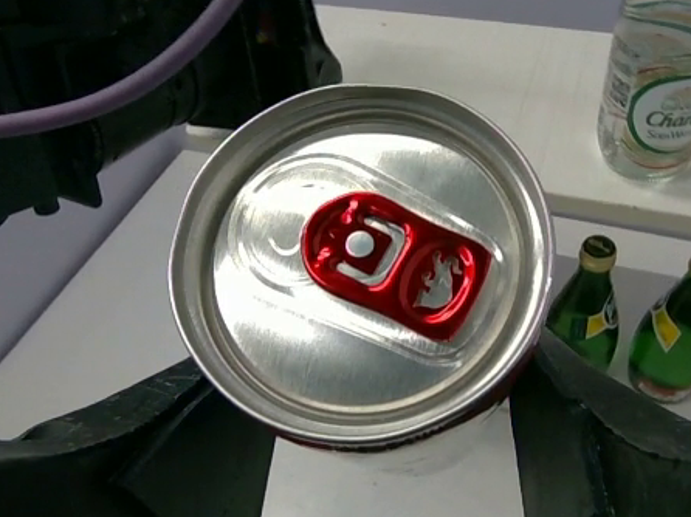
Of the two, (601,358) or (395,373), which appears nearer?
(395,373)

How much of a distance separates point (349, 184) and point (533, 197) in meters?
0.029

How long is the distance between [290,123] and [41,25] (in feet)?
0.616

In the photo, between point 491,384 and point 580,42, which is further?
point 580,42

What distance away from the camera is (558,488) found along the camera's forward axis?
86 millimetres

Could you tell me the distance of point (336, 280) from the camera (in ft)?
0.288

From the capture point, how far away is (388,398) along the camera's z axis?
8.4 cm

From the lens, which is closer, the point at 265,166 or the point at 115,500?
the point at 115,500

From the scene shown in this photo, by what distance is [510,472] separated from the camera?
597mm

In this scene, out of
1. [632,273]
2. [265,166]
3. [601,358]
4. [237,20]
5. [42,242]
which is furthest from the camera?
[42,242]

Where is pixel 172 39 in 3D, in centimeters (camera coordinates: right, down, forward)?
(-8.1, -10.4, 29.6)

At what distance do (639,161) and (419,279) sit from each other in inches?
12.15

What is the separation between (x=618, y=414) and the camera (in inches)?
3.08

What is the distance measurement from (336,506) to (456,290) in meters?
0.574

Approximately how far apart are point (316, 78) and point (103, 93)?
151mm

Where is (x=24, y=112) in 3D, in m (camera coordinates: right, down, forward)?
(-0.113, -0.052, 0.227)

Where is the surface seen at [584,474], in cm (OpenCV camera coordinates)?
(2.9, 2.6, 7.2)

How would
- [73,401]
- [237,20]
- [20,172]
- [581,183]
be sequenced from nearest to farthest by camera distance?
1. [20,172]
2. [237,20]
3. [581,183]
4. [73,401]

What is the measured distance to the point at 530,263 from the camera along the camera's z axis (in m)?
0.088

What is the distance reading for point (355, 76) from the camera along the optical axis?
47.5 cm

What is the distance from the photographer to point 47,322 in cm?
82.6

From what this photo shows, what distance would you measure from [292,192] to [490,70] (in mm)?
404

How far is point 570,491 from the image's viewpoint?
79 mm
